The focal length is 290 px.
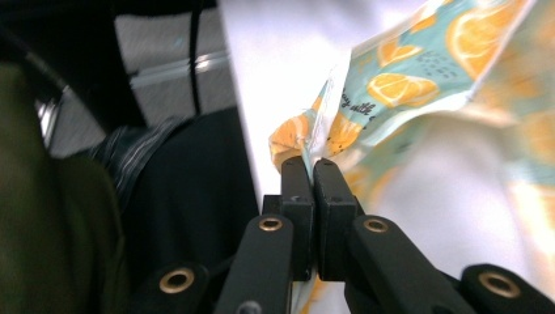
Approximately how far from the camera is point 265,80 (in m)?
0.207

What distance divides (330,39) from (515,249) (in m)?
0.176

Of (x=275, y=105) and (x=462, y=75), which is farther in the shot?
(x=275, y=105)

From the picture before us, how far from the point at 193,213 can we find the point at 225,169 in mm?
41

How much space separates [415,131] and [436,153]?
0.017m

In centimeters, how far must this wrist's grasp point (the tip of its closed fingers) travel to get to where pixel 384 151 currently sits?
7.0

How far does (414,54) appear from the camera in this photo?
167 millimetres

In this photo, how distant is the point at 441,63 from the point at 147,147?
0.745 ft

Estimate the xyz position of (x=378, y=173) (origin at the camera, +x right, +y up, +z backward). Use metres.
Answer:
(0.056, -0.009, -0.155)

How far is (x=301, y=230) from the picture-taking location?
0.252 ft

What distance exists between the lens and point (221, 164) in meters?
0.225

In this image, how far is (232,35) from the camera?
238 millimetres

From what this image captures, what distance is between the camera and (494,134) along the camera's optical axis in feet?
0.528

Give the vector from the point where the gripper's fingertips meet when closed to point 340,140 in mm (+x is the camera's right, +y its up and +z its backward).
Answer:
(22, 14, -27)

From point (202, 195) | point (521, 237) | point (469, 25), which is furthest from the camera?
point (202, 195)

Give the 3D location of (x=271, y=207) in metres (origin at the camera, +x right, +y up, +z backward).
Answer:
(-0.002, -0.015, -0.086)

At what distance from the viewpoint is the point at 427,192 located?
0.149 metres

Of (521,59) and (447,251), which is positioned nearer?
(447,251)

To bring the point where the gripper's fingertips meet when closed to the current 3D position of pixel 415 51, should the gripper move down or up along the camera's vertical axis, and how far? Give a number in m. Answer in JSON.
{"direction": "up", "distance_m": 0.069}

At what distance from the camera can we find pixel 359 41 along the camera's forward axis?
0.217 metres

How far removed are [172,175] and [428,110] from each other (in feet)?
0.602

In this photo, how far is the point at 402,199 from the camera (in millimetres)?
149

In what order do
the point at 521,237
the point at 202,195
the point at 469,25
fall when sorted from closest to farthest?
the point at 521,237 < the point at 469,25 < the point at 202,195

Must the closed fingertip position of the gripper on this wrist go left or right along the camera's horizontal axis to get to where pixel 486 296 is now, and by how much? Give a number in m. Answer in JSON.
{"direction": "right", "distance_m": 0.029}

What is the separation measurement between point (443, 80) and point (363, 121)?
5.6 cm

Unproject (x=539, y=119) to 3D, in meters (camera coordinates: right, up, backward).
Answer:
(0.150, 0.021, -0.161)
